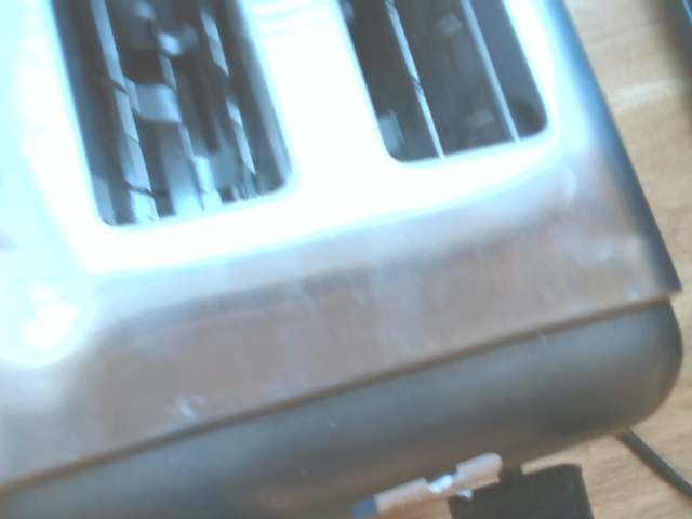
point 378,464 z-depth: 0.128 m
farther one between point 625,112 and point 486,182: point 625,112
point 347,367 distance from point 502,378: 0.031 m
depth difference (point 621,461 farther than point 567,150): 0.167 m
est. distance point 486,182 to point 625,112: 0.260 m
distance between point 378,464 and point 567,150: 0.076 m
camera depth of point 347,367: 0.122 m
